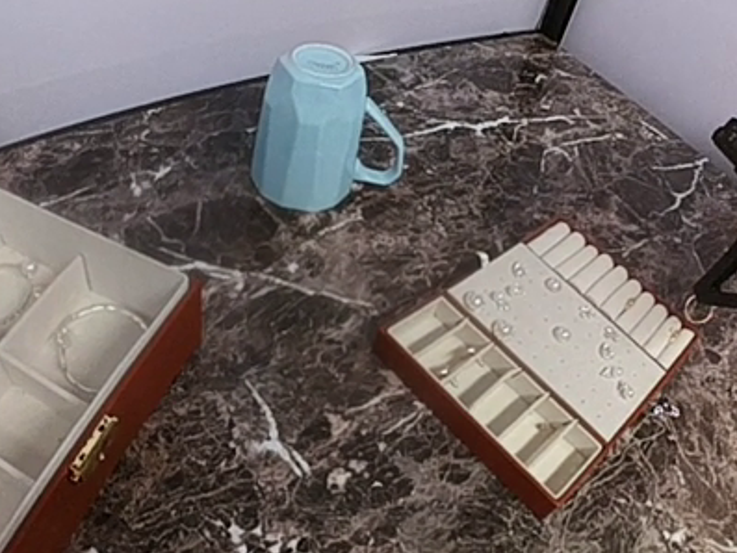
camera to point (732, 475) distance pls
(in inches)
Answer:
15.6in
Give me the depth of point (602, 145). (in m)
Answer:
0.657m
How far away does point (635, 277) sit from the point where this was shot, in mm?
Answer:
519mm
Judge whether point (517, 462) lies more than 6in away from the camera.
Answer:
yes
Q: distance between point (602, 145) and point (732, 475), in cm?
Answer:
38.8cm
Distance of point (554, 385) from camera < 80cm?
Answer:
yes
